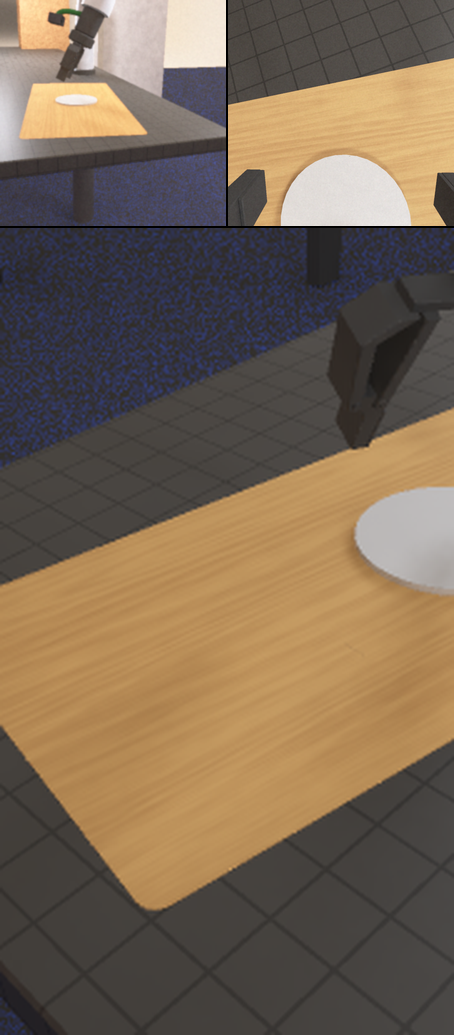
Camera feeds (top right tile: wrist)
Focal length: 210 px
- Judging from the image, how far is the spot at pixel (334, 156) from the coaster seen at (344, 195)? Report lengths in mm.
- The distance of the spot at pixel (334, 156) from the coaster seen at (344, 195) is about 33 mm.
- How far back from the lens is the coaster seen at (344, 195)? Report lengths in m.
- In this image, the depth of the coaster seen at (344, 195) is roughly 0.17 m.
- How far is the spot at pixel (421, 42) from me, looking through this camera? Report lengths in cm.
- Along the camera's viewing axis, the spot at pixel (421, 42) is 19 cm out.
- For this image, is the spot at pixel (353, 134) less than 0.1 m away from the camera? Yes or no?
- no
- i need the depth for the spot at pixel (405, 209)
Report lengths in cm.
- The spot at pixel (405, 209) lies at roughly 16 cm from the camera.
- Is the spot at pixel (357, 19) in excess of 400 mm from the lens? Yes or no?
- no
